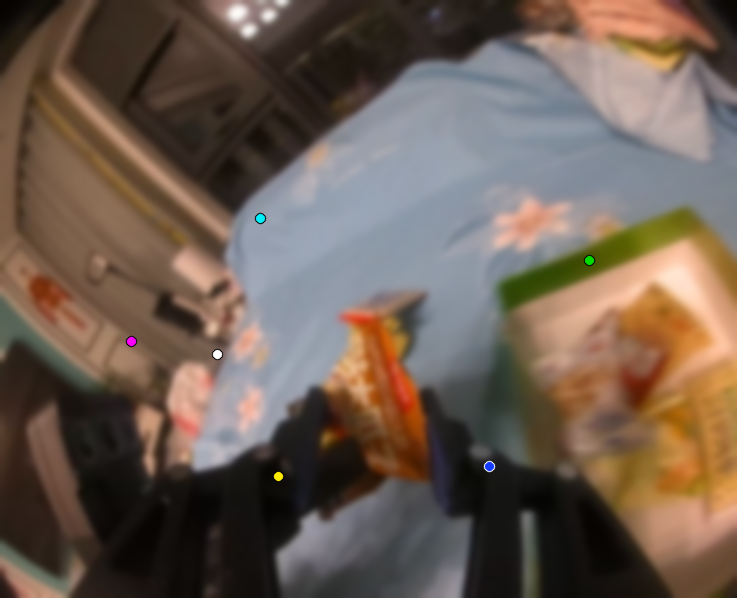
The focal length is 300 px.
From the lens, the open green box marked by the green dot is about 18.0 centimetres away.
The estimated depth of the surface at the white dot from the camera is 180.6 centimetres.
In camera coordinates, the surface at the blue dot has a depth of 6.5 centimetres.
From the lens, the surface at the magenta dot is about 189.8 centimetres away.
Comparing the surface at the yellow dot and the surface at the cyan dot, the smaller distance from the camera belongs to the surface at the yellow dot.
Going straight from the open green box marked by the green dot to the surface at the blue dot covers 19.5 centimetres.
